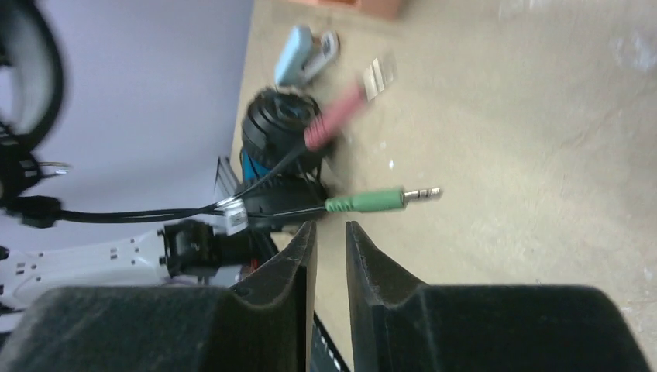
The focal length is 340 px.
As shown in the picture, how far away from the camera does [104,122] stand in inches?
25.76

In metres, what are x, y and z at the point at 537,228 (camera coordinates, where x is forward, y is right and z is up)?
(0.205, 0.124, -0.022)

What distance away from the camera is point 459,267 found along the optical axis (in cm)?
25.2

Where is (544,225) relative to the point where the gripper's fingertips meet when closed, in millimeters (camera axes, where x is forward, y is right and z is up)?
(52, 128, -6)

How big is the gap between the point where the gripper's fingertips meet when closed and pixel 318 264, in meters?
0.29

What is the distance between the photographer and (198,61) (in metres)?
0.68

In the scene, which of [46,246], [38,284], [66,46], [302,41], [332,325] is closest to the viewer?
[302,41]

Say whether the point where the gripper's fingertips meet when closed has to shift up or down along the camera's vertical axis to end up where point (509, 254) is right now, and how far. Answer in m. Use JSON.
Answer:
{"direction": "down", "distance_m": 0.026}

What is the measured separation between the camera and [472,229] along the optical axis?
0.24 meters

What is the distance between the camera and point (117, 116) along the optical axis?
25.98 inches

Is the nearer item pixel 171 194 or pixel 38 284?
pixel 38 284

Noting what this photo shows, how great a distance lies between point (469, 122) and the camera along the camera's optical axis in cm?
24.3

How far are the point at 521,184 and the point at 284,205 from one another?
224 millimetres

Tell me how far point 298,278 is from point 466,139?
0.20 meters

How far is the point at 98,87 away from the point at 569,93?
28.82 inches

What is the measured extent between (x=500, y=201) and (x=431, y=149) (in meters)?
0.07

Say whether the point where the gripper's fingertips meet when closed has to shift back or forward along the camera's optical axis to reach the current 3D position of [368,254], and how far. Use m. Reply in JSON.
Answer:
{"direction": "back", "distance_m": 0.049}

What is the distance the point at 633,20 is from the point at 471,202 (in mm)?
131

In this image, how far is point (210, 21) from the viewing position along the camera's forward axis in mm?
655

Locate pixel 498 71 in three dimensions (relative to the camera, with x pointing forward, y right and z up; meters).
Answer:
(0.225, 0.110, 0.081)

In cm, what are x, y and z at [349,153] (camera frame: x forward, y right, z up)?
(36.9, 1.6, 4.1)

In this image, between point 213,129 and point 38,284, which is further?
point 213,129

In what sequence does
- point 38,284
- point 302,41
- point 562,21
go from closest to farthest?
point 562,21
point 302,41
point 38,284

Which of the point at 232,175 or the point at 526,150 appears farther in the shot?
the point at 232,175

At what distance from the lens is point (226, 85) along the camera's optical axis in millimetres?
732

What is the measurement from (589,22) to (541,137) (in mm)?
64

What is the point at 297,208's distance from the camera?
14.16 inches
